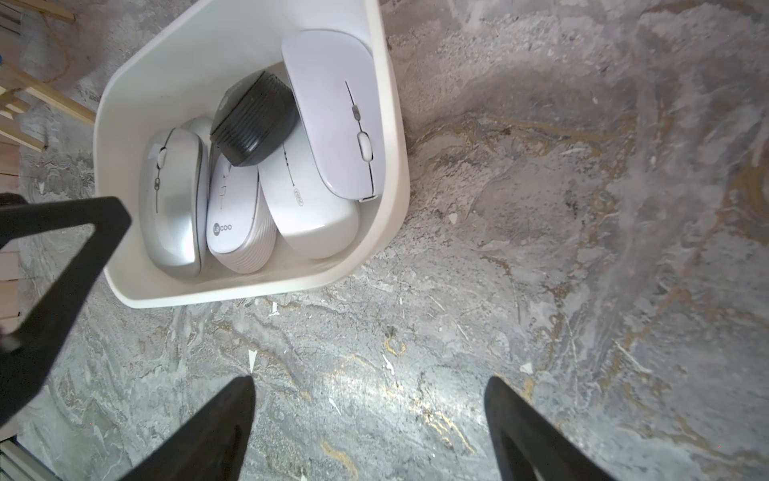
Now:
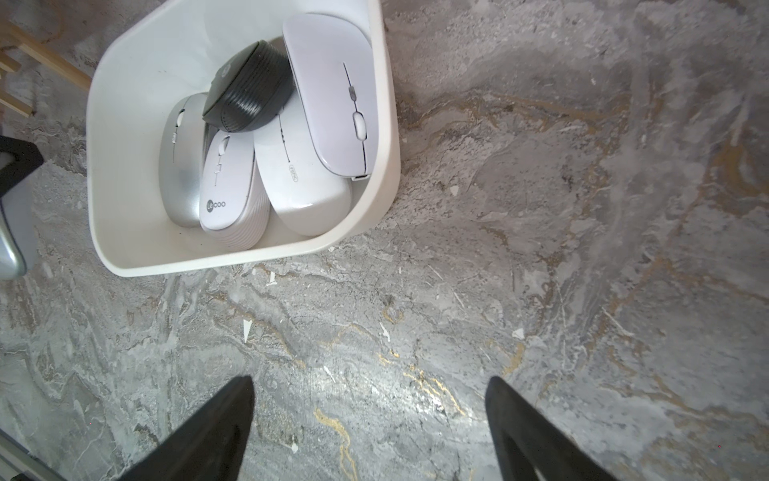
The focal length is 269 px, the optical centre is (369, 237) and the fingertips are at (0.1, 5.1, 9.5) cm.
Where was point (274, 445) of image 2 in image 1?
[283, 477]
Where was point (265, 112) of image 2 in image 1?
[267, 143]
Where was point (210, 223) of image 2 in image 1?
[217, 247]
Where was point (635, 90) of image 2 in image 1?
[642, 108]
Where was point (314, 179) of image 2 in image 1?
[319, 202]
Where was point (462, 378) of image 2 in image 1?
[469, 413]
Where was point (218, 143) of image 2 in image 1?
[222, 164]
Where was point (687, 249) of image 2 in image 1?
[707, 280]
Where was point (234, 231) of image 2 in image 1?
[241, 254]
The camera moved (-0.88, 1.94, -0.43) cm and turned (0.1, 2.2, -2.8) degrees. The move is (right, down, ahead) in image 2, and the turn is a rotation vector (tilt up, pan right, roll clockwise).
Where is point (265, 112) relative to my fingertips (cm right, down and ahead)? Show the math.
Match in image 1: (267, 143)
Lens distortion: small, but non-square pixels can throw off triangulation
Depth by eye ~ 17.4 cm
Right of the camera ~ -6.7 cm
Down from the camera ~ -7.5 cm
From the fingertips = (right, down, depth) - fingertips = (-6.7, -7.5, 17.4) - (0.1, 5.1, 9.5) = (-6.8, -12.6, 7.9) cm
Is that point where the fingertips would close? no
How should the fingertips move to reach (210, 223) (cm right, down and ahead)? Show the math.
Match in image 1: (217, 247)
Lens distortion: small, but non-square pixels can throw off triangulation
Depth by eye ~ 20.3 cm
Right of the camera ~ -11.9 cm
Down from the camera ~ -0.9 cm
From the fingertips = (right, down, depth) - fingertips = (-11.9, -0.9, 20.3) - (0.1, 5.1, 9.5) = (-12.0, -6.0, 10.8) cm
Is that point where the fingertips would close? no
